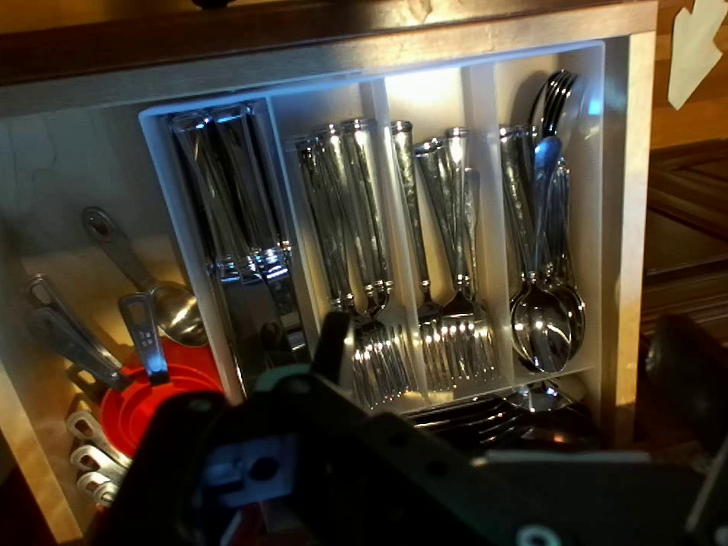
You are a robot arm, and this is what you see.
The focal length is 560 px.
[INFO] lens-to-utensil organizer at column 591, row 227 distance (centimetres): 39.4
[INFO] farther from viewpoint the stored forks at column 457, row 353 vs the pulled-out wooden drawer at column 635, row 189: stored forks
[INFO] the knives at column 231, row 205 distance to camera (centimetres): 37.0
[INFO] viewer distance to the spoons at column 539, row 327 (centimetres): 41.6
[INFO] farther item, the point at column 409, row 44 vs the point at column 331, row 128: point at column 331, row 128
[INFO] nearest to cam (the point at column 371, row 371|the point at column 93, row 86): point at column 93, row 86
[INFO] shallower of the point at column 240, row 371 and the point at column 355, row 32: point at column 355, row 32
